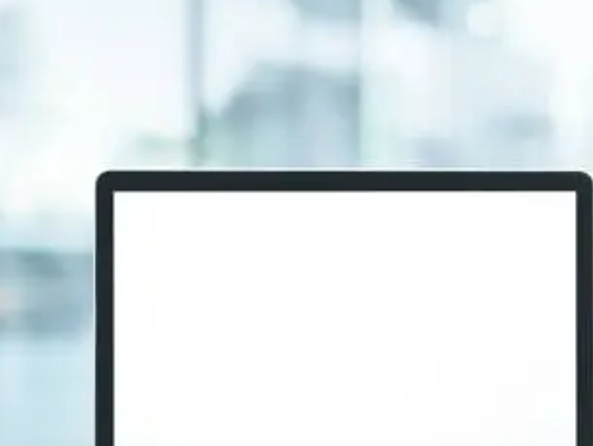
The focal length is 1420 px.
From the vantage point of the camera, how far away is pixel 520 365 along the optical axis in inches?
48.0

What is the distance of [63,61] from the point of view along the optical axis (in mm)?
3747

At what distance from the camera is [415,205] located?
4.06 feet

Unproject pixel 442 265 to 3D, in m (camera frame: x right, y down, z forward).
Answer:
(0.13, 0.04, 1.23)

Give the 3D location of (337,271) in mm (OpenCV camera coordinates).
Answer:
(36, 43, 1239)

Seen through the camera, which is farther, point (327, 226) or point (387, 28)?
point (387, 28)

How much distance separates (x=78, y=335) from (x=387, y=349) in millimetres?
2723

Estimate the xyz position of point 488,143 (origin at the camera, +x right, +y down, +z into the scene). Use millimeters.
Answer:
(508, -210, 3734)

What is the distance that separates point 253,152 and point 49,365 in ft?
2.64

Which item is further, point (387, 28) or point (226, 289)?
point (387, 28)

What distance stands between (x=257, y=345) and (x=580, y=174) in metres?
0.32

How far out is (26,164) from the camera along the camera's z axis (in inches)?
149

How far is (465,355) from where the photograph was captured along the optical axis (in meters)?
1.22

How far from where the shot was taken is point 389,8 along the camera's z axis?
3760mm

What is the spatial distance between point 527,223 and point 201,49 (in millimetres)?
2592

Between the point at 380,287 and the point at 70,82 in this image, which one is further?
the point at 70,82

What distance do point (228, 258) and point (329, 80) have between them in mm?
2542

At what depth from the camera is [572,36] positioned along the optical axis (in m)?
3.71

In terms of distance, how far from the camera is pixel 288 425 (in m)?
1.22

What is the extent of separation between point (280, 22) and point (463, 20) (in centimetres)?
48

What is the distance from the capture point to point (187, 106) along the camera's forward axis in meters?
3.74
